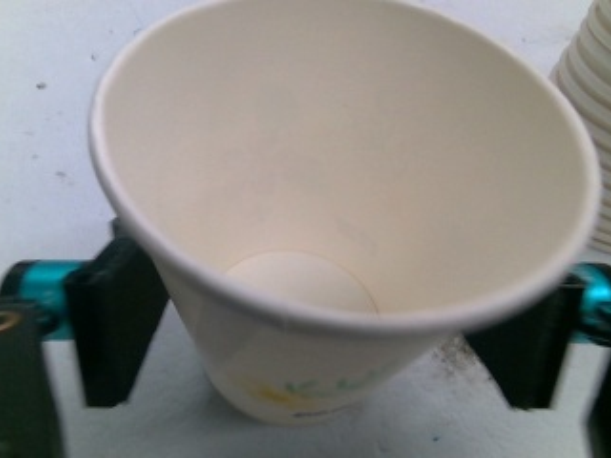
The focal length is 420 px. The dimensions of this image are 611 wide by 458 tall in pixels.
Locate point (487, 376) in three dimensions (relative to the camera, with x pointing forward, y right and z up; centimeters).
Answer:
(12.5, 5.2, -4.3)

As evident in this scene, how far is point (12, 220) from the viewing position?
13.7 centimetres

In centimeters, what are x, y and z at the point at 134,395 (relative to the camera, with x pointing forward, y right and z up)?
(10.8, -4.6, -4.5)

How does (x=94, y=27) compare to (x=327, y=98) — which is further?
(x=94, y=27)

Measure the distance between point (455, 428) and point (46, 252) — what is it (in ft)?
0.444

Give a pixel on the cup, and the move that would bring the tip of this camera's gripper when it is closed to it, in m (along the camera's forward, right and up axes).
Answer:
(338, 201), offset (-0.003, 0.010, 0.015)

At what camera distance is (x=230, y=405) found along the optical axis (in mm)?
110

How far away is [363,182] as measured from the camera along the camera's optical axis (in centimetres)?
10.7

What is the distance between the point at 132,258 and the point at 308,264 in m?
0.053

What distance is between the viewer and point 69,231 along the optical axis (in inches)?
5.40

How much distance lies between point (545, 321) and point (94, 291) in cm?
7.8

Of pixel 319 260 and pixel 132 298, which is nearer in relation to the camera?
pixel 132 298

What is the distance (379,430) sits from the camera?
0.111 meters

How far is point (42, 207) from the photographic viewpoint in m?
0.143

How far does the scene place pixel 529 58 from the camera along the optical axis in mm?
249

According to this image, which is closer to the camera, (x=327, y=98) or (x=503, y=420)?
(x=327, y=98)

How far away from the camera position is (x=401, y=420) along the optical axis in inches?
4.48

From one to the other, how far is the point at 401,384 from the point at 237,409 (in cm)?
4.7
